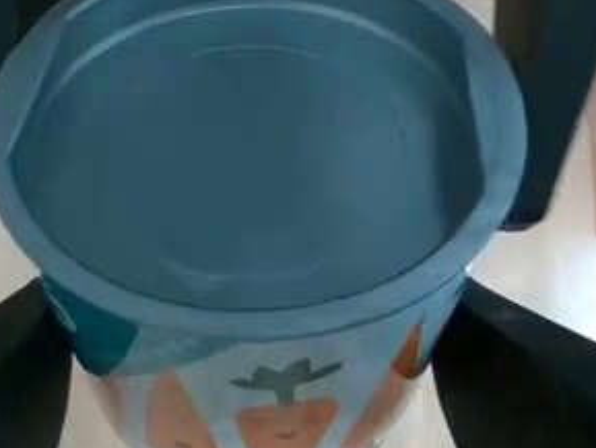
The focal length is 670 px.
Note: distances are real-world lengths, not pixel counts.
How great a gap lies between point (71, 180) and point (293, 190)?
0.090 feet

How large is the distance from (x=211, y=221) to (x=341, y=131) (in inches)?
0.81

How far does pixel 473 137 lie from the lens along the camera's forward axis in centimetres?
8.0

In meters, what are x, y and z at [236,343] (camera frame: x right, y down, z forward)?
(-0.006, 0.012, 0.066)

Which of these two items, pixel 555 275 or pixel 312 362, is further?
pixel 555 275

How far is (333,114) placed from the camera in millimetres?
89

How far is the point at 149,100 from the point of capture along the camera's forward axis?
3.54 inches

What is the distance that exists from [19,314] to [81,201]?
0.019m

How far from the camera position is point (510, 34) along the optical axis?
0.302 feet

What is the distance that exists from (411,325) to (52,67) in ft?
0.178

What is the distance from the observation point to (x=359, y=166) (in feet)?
0.276

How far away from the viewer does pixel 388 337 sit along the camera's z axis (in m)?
0.072

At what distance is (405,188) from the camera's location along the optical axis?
0.267 feet

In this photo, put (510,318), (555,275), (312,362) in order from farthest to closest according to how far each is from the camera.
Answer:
(555,275)
(510,318)
(312,362)

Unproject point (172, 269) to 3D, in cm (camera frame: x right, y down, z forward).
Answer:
(-1.4, 0.5, 7.6)

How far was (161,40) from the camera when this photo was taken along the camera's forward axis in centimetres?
9.4

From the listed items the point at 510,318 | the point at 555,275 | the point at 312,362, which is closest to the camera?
the point at 312,362

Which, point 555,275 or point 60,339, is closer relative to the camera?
point 60,339

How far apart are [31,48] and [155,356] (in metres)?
0.044

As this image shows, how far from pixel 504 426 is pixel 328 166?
1.56 inches

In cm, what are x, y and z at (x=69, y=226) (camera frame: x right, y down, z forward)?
(-2.7, 0.0, 7.7)

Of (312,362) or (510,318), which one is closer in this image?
(312,362)

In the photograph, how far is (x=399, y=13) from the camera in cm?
9.2
